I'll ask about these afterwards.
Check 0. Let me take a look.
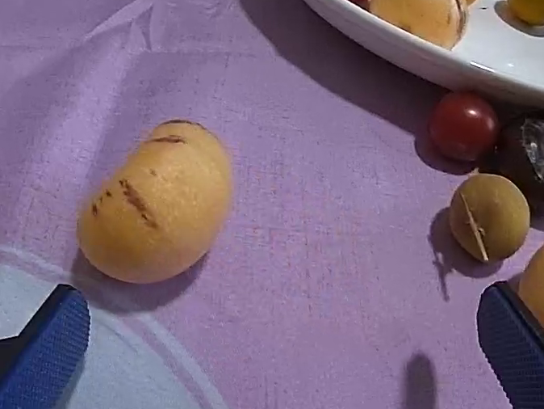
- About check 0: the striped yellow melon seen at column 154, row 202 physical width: 1.3 in.
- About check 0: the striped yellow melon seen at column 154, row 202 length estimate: 1.9 in.
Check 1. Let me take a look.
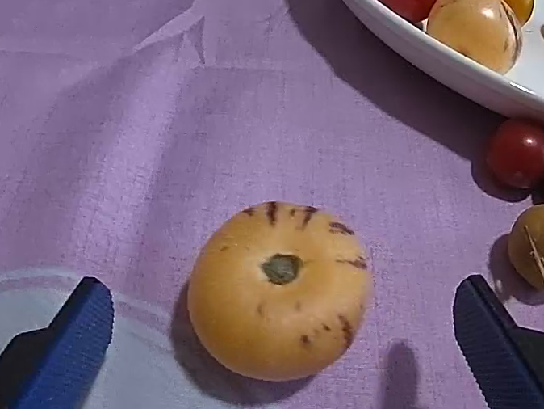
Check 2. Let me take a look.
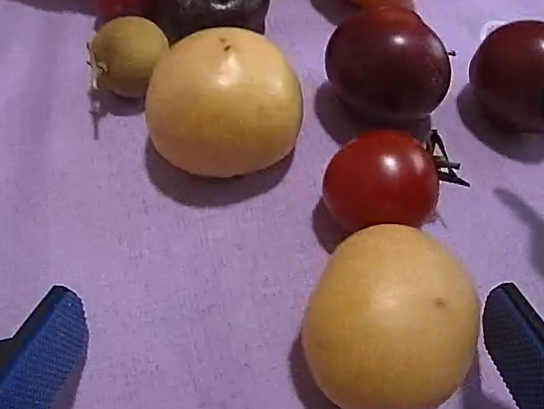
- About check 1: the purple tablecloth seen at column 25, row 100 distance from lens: 7.2 in.
